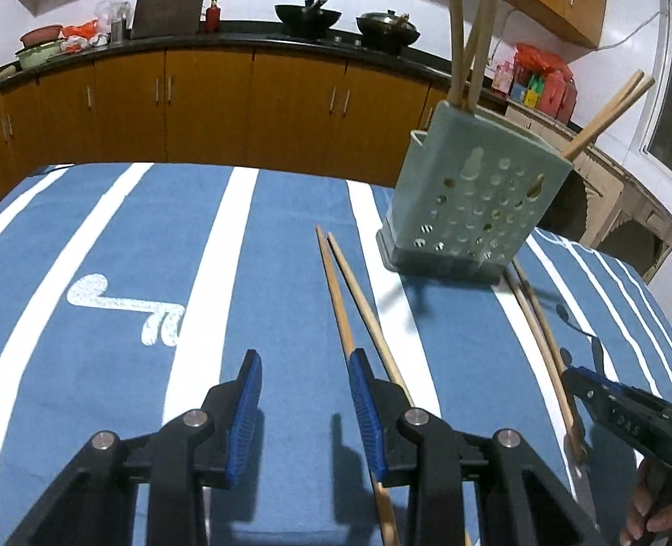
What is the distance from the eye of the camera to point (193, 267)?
0.706ft

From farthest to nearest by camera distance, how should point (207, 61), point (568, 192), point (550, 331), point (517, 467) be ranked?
point (568, 192) > point (207, 61) > point (550, 331) > point (517, 467)

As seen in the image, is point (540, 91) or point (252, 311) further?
point (540, 91)

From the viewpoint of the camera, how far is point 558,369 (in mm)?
219

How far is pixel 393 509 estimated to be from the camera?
0.12 m

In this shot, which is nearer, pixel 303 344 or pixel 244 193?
pixel 303 344

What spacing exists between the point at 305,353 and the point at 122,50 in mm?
1482

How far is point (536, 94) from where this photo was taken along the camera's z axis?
1436 mm

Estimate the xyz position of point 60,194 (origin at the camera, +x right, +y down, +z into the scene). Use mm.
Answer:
(-303, -92, 240)

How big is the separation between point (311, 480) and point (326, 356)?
77mm

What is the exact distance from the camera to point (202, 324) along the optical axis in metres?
0.18

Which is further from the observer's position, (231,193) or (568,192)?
(568,192)

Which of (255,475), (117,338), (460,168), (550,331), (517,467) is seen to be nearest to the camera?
(517,467)

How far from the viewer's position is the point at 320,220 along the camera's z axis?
11.58 inches

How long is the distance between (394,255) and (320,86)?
1.17 metres

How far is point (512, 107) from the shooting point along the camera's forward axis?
3.736 ft

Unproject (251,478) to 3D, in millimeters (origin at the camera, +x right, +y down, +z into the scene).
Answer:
(-38, 99, 123)

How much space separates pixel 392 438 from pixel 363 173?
148.0 centimetres

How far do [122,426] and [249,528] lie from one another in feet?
0.27

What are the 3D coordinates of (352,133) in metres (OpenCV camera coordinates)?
(0.083, -0.621, 1.306)

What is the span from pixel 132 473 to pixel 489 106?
1.64 metres

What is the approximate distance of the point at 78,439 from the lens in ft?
0.34

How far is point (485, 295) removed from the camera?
0.885 ft
